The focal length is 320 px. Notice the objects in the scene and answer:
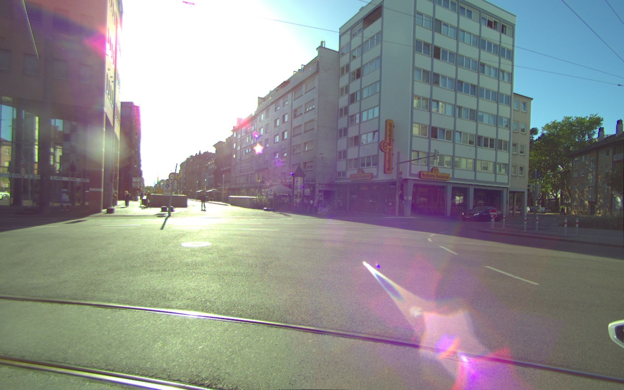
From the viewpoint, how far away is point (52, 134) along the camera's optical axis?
2281 centimetres

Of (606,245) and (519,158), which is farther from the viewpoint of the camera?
(519,158)

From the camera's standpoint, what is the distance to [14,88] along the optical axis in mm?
19606

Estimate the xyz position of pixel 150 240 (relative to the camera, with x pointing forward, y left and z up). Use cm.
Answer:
(896, 458, -114)

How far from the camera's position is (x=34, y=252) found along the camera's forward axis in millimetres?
6861

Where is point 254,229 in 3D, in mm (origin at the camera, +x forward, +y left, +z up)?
(12674, 2373, -1226)

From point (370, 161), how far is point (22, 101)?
3146 centimetres

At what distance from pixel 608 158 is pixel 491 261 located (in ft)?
228

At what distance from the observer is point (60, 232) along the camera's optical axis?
32.0 ft

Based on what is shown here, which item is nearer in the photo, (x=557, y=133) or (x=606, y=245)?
(x=606, y=245)

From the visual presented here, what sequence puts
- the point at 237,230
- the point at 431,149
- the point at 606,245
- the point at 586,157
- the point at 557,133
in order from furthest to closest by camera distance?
the point at 557,133 > the point at 586,157 > the point at 431,149 > the point at 606,245 > the point at 237,230

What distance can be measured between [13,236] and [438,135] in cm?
3807

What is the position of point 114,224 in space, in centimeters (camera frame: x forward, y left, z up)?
(1279, 799, -103)

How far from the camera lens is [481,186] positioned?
131ft

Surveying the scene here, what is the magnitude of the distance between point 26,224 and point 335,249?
1104cm

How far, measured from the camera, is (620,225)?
23041mm

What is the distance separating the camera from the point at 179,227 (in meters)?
12.2

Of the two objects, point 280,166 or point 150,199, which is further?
point 280,166

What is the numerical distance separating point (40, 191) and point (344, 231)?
21929 mm

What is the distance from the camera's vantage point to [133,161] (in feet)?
232

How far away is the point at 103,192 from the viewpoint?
2662 centimetres

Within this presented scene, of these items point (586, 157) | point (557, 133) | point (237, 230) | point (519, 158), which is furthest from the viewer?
point (557, 133)

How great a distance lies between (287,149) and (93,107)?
108 feet
